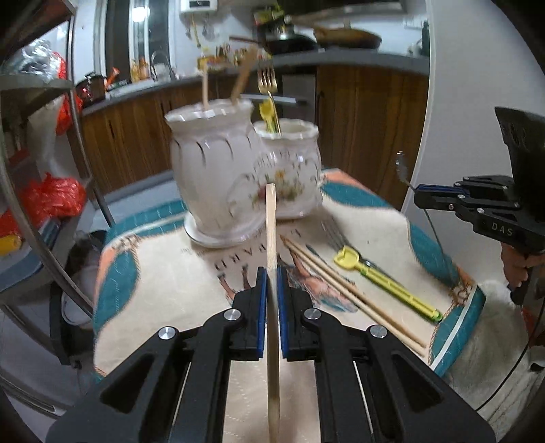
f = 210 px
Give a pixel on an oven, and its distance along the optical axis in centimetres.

no oven visible

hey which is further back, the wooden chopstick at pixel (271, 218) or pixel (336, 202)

pixel (336, 202)

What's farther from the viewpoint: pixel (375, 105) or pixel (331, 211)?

pixel (375, 105)

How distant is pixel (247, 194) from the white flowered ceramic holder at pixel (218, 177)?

3.7 cm

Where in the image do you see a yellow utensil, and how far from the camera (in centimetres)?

(382, 279), 18.7 cm

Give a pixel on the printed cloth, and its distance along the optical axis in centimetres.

(164, 273), 20.8 cm

